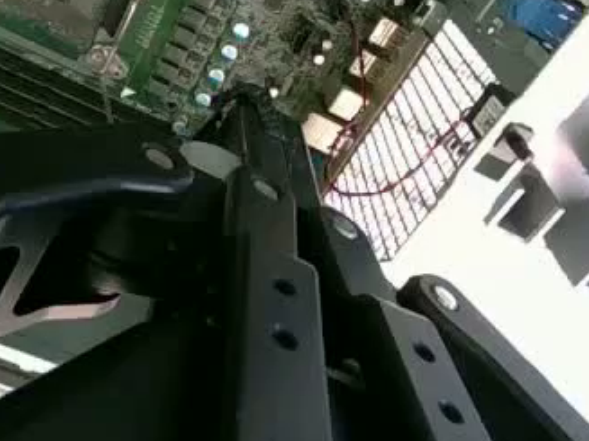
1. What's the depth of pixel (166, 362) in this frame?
About 3.2 in.
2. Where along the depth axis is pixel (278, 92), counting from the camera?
About 14.4 in.
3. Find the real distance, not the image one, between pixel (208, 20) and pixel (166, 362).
About 11.3 in.
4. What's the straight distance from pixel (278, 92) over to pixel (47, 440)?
About 12.3 in.
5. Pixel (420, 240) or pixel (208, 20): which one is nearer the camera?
Pixel (420, 240).
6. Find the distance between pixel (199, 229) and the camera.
About 4.3 in.
